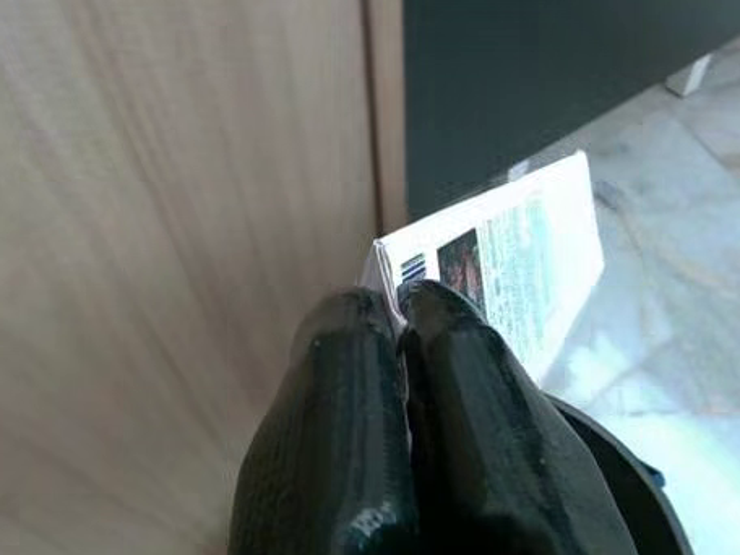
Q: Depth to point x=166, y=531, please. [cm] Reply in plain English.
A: It's roughly 52.2 centimeters from the lens.
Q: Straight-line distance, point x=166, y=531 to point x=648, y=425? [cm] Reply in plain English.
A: approx 58.4 centimeters
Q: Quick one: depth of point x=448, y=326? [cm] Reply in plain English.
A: Roughly 7.8 centimeters from the viewpoint.
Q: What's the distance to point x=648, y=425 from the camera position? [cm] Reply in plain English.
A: Roughly 82.1 centimeters.
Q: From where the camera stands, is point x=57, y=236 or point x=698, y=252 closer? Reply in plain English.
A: Should be point x=57, y=236.
